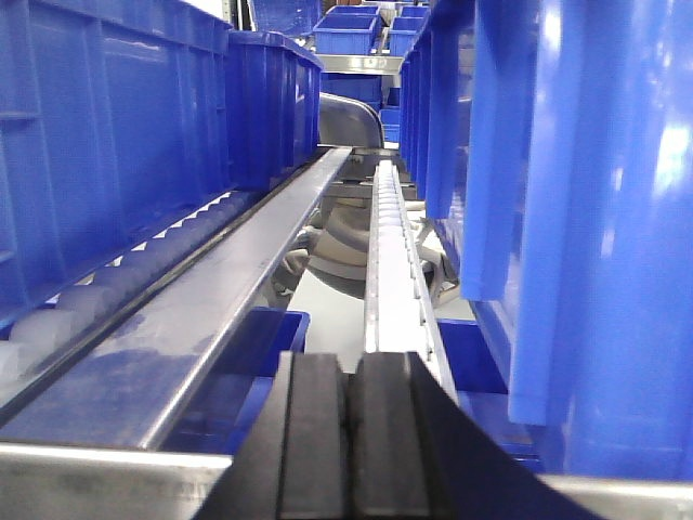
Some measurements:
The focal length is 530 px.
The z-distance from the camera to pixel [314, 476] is 73 mm.
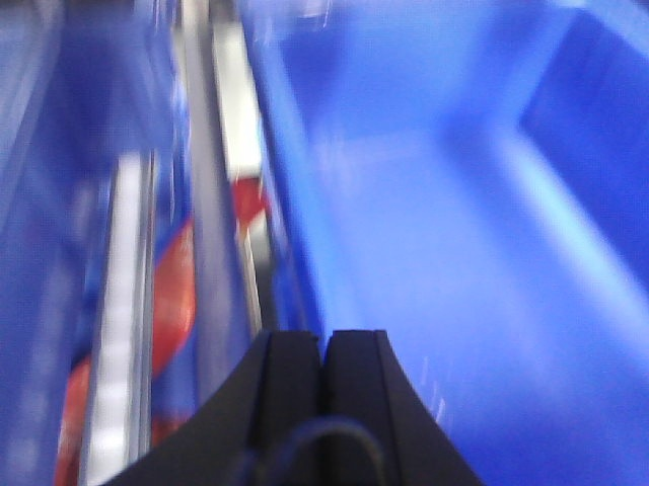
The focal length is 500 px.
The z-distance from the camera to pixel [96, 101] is 519 mm.
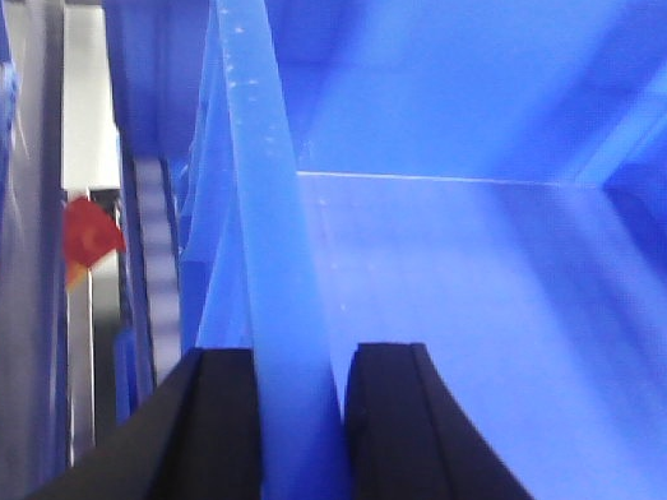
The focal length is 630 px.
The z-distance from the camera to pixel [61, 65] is 563 mm.
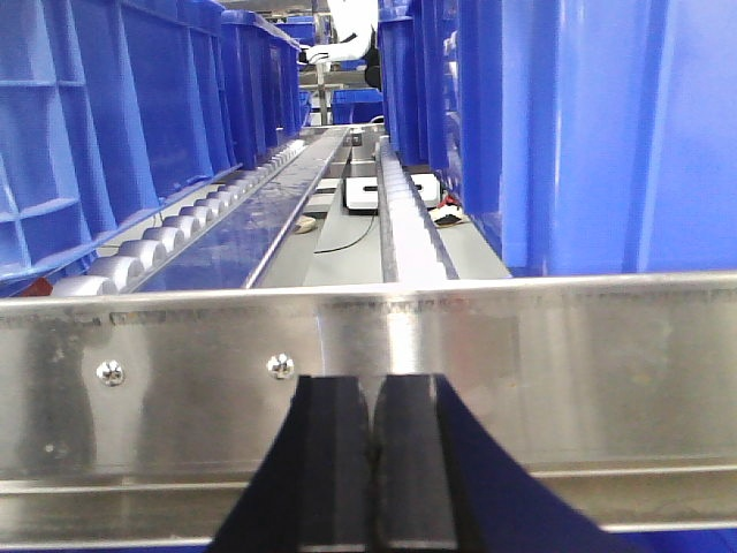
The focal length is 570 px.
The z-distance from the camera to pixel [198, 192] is 529 mm.
